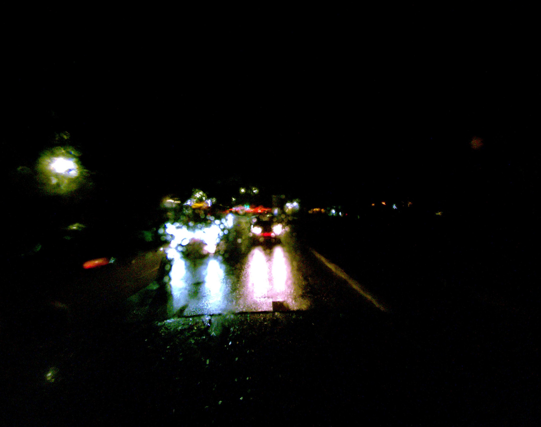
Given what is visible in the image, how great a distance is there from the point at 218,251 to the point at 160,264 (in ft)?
15.0

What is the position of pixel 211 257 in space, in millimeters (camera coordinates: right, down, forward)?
(-2448, 1700, 7723)

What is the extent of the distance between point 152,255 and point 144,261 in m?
0.24

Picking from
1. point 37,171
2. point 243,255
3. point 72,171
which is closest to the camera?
point 243,255

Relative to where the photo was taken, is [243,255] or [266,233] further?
[266,233]

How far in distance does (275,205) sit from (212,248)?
33.9 m

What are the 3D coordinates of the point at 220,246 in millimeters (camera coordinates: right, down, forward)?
(-2537, 1575, 9526)

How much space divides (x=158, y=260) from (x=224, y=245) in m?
6.30

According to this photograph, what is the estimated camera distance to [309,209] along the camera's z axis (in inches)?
2910

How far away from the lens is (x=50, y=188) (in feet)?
33.8

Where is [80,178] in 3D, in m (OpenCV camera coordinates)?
(-12.11, -2.32, 12.04)

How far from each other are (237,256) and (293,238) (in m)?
4.73

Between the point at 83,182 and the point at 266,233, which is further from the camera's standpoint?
the point at 83,182

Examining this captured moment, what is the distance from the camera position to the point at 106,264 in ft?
8.46

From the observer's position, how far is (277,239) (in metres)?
10.3

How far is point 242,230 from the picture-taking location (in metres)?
18.3

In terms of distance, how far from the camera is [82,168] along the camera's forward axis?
13.4 metres

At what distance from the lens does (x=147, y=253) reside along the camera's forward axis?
3793mm

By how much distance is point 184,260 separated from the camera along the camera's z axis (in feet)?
25.7

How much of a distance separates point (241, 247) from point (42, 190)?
1090cm

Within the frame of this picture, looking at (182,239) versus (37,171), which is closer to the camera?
(182,239)

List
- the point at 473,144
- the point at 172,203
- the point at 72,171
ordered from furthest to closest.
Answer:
1. the point at 172,203
2. the point at 72,171
3. the point at 473,144

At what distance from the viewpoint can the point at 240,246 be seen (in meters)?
10.2
